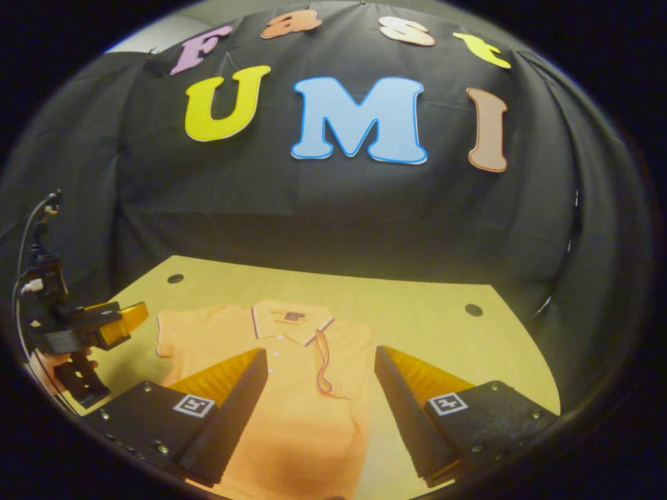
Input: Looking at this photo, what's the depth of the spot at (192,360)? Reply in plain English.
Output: I'd estimate 28.4 centimeters.
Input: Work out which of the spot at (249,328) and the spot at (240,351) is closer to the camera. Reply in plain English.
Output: The spot at (240,351), I think.
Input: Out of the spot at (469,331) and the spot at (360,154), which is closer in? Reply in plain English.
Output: The spot at (469,331) is closest.
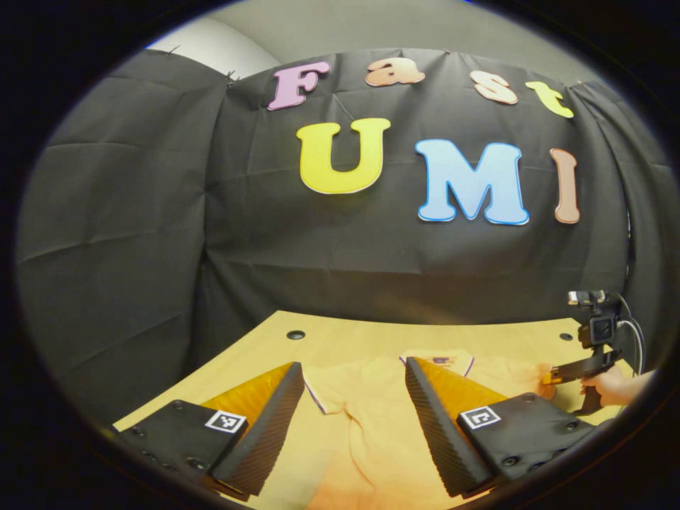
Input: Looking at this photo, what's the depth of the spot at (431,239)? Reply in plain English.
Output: I'd estimate 67.5 centimeters.
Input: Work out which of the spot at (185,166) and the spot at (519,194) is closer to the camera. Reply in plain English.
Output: The spot at (519,194), I think.
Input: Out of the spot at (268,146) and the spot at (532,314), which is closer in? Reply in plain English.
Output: The spot at (532,314) is closest.
